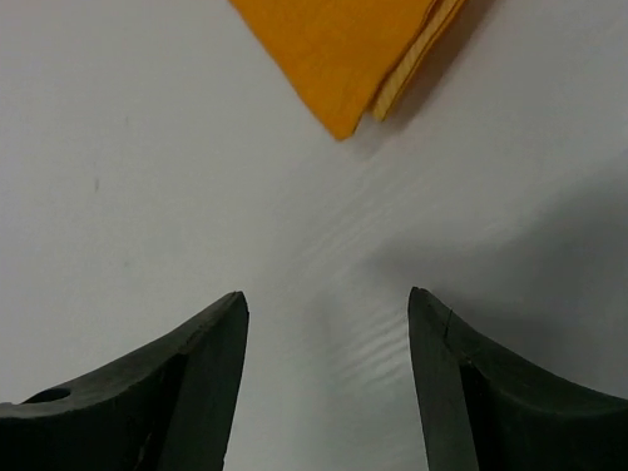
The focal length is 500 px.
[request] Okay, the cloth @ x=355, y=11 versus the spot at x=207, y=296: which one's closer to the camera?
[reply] the cloth @ x=355, y=11
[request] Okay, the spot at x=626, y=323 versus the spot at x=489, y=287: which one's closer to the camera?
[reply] the spot at x=626, y=323
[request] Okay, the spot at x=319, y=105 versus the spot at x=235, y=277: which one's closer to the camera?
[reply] the spot at x=319, y=105
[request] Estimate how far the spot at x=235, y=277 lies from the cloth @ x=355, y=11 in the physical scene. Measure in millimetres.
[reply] approximately 118mm
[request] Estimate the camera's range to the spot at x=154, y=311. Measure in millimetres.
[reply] approximately 256mm
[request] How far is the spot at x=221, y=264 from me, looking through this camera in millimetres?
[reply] approximately 224mm
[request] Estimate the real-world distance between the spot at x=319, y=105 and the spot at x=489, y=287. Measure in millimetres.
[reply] approximately 85mm
